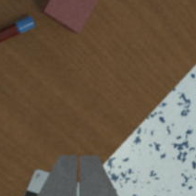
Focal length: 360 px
Q1. Can you tell me which is farther away, the block located at <69, 4> or the surface at <103, 64>?
A1. surface at <103, 64>

Q2. Looking at this photo, would you say the surface at <190, 154> is nearer to the camera than the surface at <6, 152>?
A2. No.

Q3. Give me the depth of the surface at <170, 129>. Measure in metres. Leave out the unit.
A3. 0.368

Q4. Depth to the surface at <65, 96>, please. Measure in metres. Leave out the unit.
A4. 0.333

Q5. Estimate how far the block located at <69, 4> lies from the surface at <103, 64> in the physical scene. Measure in metres. Leave out the unit.
A5. 0.070

Q6. need distance the surface at <170, 129> to the surface at <6, 152>
Measure in metres. Leave out the unit.
A6. 0.164

